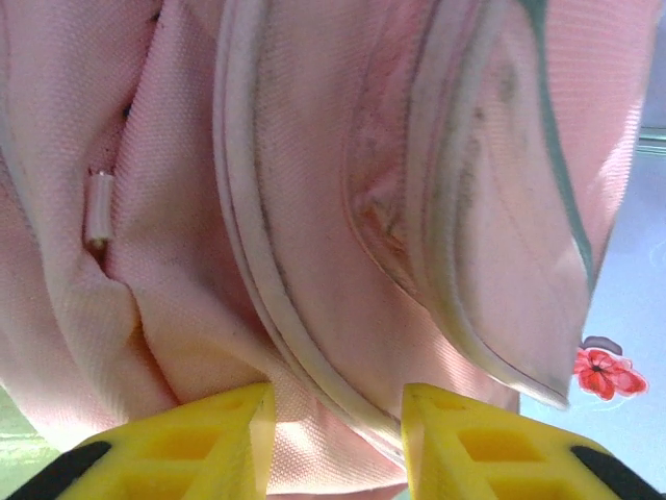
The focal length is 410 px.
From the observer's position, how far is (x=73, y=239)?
70 millimetres

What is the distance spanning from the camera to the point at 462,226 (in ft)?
0.26

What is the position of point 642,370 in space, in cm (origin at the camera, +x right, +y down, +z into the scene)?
(44.2, 17.2, 57.8)

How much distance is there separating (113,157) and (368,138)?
4.7cm

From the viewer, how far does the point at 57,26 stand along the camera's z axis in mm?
63

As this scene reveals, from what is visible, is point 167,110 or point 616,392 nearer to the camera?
point 167,110

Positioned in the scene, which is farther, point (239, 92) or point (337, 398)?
point (337, 398)

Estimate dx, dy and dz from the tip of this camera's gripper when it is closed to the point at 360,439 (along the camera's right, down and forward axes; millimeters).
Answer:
(6, 16, 4)

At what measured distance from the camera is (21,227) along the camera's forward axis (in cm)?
7.4

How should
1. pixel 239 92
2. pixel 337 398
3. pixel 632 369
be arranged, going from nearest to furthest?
1. pixel 239 92
2. pixel 337 398
3. pixel 632 369

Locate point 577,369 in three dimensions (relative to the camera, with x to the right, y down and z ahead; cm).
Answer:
(37.2, 18.2, 61.8)

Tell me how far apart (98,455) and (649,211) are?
0.78 meters

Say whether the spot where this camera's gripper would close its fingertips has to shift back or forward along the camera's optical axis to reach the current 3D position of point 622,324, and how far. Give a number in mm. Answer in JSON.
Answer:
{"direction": "forward", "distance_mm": 509}

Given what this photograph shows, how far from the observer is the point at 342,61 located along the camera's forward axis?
0.247 feet

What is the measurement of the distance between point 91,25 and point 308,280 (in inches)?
2.23

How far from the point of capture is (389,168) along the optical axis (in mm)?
79

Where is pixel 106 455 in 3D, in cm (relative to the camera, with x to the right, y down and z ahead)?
(-3.4, 3.1, 6.1)

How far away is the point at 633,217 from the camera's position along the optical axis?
2.081 ft

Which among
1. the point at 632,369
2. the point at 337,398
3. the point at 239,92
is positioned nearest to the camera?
the point at 239,92

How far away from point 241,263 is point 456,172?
43mm

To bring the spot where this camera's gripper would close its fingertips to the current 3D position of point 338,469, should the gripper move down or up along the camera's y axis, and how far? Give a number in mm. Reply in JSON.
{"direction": "down", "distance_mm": 22}

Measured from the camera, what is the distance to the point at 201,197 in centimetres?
7.9

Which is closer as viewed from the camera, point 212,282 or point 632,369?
point 212,282

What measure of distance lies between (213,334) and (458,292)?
0.05m

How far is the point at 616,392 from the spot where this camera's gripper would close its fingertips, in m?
0.66

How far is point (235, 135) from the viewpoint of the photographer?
0.07 meters
